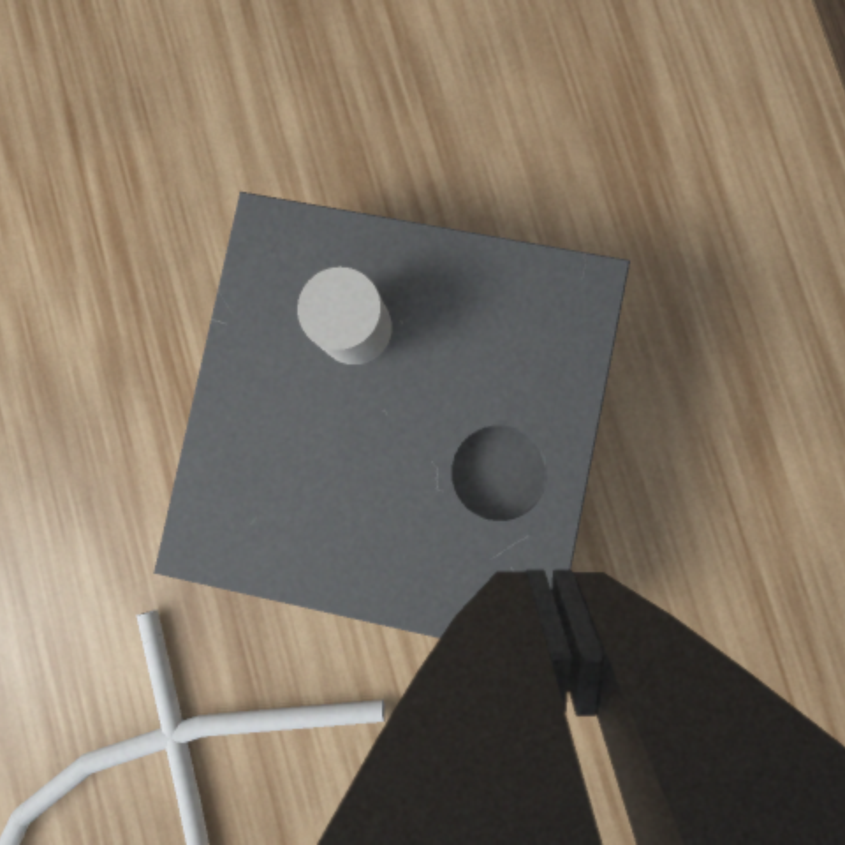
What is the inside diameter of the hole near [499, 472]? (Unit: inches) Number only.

0.8

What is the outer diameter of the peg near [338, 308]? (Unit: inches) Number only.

0.6

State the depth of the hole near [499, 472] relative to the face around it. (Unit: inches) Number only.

0.2

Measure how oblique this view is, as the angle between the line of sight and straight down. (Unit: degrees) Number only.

6

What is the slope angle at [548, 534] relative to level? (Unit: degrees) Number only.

0

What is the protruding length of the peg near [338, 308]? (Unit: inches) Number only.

0.7

